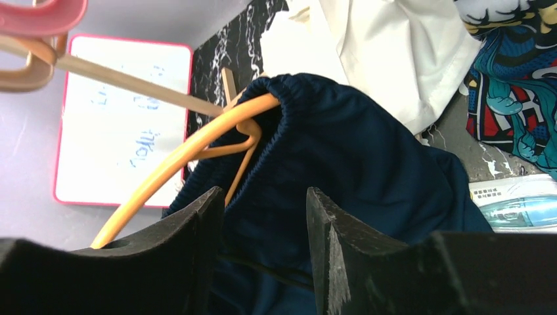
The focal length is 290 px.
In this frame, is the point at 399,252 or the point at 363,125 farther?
the point at 363,125

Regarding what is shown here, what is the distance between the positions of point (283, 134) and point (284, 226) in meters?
0.10

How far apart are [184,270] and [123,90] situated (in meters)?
0.75

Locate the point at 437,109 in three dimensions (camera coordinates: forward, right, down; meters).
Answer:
(0.332, 0.186, -0.060)

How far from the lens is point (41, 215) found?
65.1 cm

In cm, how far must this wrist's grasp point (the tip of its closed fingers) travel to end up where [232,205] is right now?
6.4

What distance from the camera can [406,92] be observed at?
0.33m

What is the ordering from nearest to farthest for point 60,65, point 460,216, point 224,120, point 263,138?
point 224,120
point 263,138
point 460,216
point 60,65

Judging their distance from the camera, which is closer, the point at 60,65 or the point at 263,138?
the point at 263,138

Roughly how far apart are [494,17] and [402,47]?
151 mm

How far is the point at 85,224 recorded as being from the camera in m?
0.71

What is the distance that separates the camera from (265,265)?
0.27 m

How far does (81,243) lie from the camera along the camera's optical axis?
69.7cm

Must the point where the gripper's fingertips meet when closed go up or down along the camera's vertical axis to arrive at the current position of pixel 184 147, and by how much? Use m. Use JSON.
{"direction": "up", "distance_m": 0.025}

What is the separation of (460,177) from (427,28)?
191mm

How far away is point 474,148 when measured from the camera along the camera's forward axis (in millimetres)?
314

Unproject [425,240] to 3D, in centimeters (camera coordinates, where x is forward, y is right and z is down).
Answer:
(3.7, 1.9, 1.0)

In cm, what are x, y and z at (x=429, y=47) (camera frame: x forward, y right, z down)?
(35.2, 18.8, -14.1)

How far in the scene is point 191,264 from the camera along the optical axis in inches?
3.48

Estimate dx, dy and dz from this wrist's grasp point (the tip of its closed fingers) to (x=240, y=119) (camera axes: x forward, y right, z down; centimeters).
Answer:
(2.5, -1.6, -4.3)

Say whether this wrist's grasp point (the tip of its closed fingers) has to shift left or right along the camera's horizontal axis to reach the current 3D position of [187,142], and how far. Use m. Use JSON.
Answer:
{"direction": "left", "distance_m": 0.047}

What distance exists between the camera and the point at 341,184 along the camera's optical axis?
0.843ft

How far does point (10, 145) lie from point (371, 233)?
83.9 cm

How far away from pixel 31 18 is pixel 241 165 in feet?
0.47

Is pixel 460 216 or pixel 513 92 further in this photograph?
pixel 460 216

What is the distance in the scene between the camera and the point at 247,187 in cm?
19.8

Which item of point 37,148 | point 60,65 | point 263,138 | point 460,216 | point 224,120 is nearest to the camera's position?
point 224,120
